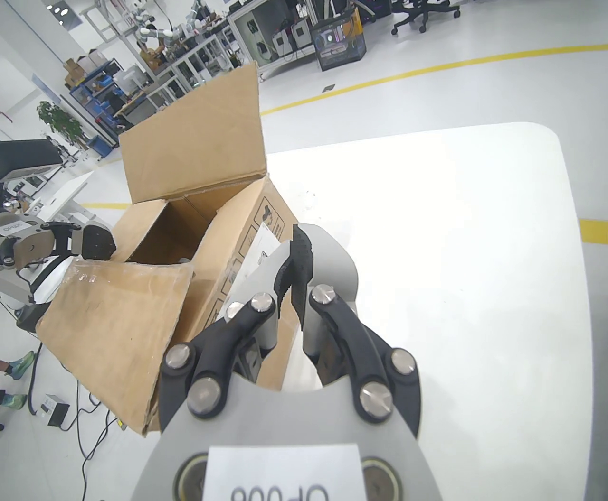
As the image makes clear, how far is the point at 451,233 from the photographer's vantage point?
0.904 feet

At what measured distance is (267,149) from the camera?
203.0cm

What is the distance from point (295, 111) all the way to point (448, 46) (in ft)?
4.686

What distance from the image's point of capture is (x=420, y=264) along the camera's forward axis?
0.269 metres

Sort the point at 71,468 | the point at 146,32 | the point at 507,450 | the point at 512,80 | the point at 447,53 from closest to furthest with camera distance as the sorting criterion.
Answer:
1. the point at 507,450
2. the point at 71,468
3. the point at 512,80
4. the point at 447,53
5. the point at 146,32

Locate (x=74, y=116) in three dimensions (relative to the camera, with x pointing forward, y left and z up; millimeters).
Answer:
(4484, 4653, 2643)

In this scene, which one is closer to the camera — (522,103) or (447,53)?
(522,103)

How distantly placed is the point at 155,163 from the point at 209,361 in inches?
13.70

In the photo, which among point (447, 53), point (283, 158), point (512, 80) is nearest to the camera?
point (283, 158)

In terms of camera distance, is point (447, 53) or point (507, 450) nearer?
point (507, 450)

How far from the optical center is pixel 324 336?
0.086 meters

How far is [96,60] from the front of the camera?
13.900 feet

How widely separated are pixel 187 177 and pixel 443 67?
2203 millimetres

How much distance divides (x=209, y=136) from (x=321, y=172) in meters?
0.248

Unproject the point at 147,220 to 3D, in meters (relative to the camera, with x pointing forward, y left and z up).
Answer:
(0.320, 0.210, 0.028)

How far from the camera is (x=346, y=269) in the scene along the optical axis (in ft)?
0.322

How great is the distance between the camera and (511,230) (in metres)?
0.246

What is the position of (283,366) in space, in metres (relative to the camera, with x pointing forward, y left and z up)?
(0.249, 0.013, -0.139)

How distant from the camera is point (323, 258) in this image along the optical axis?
0.325 ft

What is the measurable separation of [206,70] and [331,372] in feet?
18.293

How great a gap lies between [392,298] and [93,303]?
1.077ft

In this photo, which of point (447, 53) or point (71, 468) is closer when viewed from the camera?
point (71, 468)

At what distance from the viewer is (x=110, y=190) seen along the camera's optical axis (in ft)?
11.303
